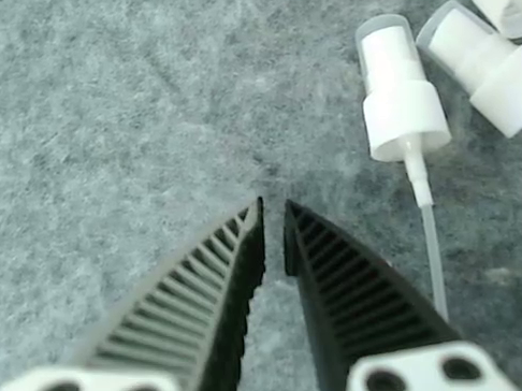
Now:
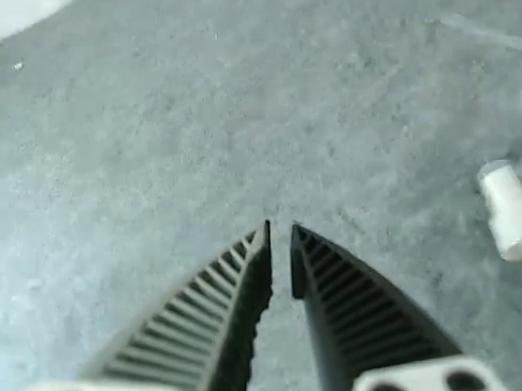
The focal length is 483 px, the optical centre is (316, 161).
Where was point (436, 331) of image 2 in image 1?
on the gripper
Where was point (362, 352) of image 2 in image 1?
on the gripper
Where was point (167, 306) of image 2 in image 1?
on the gripper
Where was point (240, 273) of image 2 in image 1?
on the gripper
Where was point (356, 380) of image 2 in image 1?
on the gripper
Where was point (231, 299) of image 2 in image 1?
on the gripper
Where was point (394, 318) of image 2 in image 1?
on the gripper
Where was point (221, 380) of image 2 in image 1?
on the gripper
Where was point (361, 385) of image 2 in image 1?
on the gripper
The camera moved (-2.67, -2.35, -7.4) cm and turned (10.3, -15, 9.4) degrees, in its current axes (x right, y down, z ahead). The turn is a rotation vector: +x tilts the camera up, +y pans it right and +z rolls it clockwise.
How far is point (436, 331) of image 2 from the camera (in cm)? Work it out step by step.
Same point in image 1: it moves with the camera, so can't triangulate
Depth by eye ≈ 8.9 cm
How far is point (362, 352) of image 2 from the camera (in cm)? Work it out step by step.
Same point in image 1: it moves with the camera, so can't triangulate
Depth by eye ≈ 8.5 cm
